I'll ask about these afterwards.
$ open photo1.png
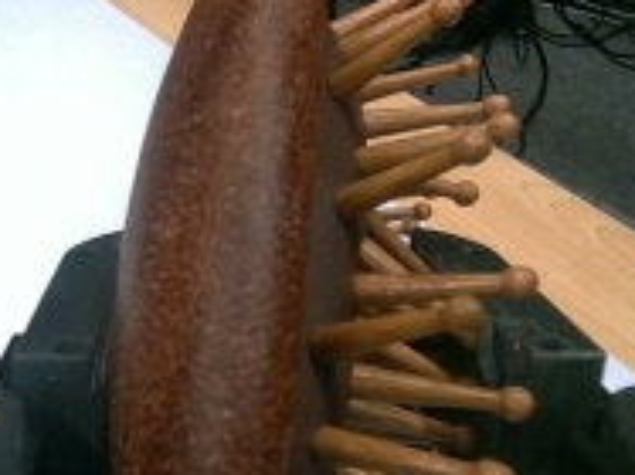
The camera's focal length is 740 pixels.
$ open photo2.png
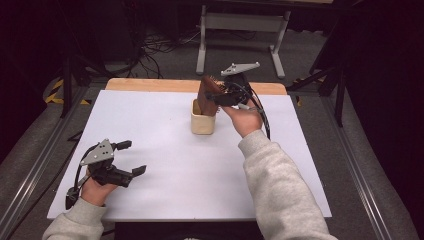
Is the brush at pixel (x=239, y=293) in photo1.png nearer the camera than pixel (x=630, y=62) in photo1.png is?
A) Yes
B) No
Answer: A
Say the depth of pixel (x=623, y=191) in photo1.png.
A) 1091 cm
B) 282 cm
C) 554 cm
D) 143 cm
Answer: D
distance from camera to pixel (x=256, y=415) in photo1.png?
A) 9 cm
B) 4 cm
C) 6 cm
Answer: C
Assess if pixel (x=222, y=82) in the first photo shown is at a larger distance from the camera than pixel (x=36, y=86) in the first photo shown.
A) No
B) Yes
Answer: A
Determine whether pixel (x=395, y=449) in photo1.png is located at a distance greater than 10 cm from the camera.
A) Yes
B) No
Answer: B
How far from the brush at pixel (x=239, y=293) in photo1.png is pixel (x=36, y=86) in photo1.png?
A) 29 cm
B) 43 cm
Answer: B
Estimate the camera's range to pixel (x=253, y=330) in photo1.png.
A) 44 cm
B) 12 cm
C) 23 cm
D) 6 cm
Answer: D
